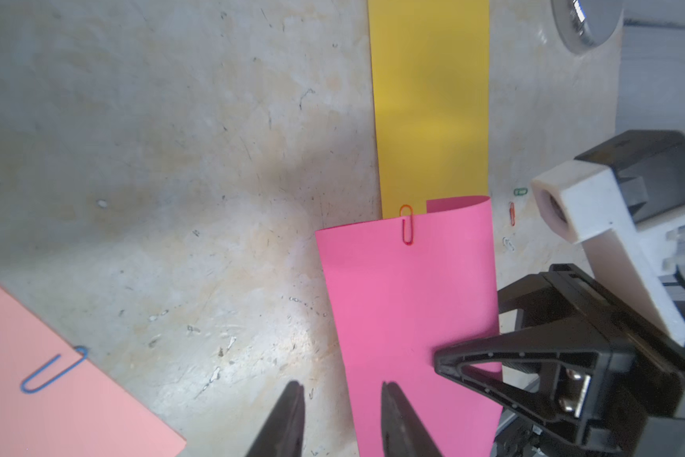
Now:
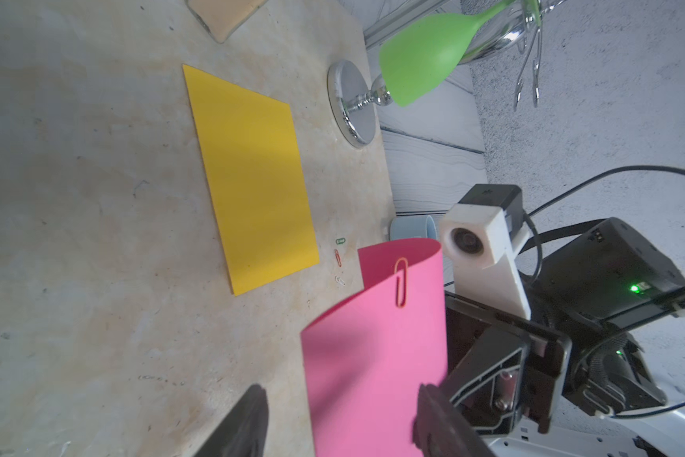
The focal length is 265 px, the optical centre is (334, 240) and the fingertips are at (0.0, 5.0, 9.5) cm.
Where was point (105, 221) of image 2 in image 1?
[273, 133]
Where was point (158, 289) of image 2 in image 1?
[313, 215]
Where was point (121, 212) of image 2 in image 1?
[287, 124]
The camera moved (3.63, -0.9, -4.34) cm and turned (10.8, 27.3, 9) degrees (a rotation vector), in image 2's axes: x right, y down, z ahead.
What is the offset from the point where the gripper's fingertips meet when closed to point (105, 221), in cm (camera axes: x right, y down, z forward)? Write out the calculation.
In image 1: (273, 133)
Lens distortion: small, but non-square pixels can throw off triangulation
Depth ≈ 18.3 cm
Right of the camera = (x − centre x) × depth ÷ focal length = (105 − 334) × 18.3 ÷ 265 = -15.8 cm
Down from the camera = (y − centre y) × depth ÷ focal length = (221 − 240) × 18.3 ÷ 265 = -1.3 cm
From the fingertips = (right, down, depth) − fingertips = (-15.8, -1.3, 18.3) − (0.0, 5.0, 9.5) = (-15.8, -6.3, 8.8) cm
Between the fingers? no
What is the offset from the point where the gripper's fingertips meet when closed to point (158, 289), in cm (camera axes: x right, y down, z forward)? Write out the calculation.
In image 1: (313, 215)
Lens distortion: small, but non-square pixels can throw off triangulation
Depth ≈ 20.6 cm
Right of the camera ≈ -13.8 cm
Down from the camera ≈ 3.6 cm
From the fingertips = (right, down, depth) − fingertips = (-13.8, 3.6, 20.6) − (0.0, 5.0, 9.5) = (-13.8, -1.4, 11.1) cm
Between the fingers? no
